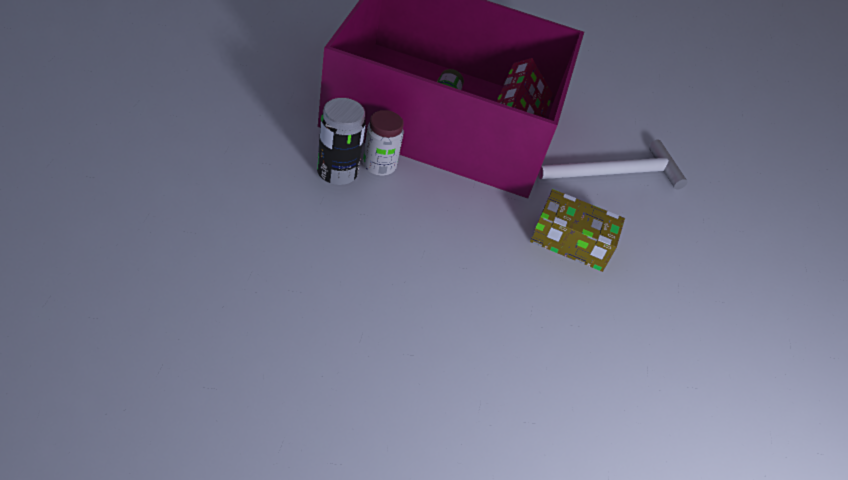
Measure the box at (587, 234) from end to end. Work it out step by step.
Physical span ≈ 12.8 cm
Endpoints: (541, 215), (616, 246)
Span in pixels = √((616 − 541)² + (246 − 215)²) = 81 px
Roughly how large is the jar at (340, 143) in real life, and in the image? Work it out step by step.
Physical span ≈ 14.6 cm
Endpoints: (336, 184), (345, 98)
Span in pixels = √((345 − 336)² + (184 − 98)²) = 86 px
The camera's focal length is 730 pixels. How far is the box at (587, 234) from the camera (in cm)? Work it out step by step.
Depth = focal length × physical span ÷ span in pixels = 730 × 12.8 ÷ 81 = 115.4 cm
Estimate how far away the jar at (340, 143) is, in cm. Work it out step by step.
Depth = focal length × physical span ÷ span in pixels = 730 × 14.6 ÷ 86 = 123.9 cm
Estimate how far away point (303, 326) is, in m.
1.043
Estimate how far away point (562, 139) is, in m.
1.421
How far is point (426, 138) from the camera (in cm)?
126.8
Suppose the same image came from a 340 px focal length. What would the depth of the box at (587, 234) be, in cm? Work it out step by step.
Depth = focal length × physical span ÷ span in pixels = 340 × 12.8 ÷ 81 = 53.7 cm
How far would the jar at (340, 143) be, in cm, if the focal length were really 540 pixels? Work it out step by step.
Depth = focal length × physical span ÷ span in pixels = 540 × 14.6 ÷ 86 = 91.7 cm
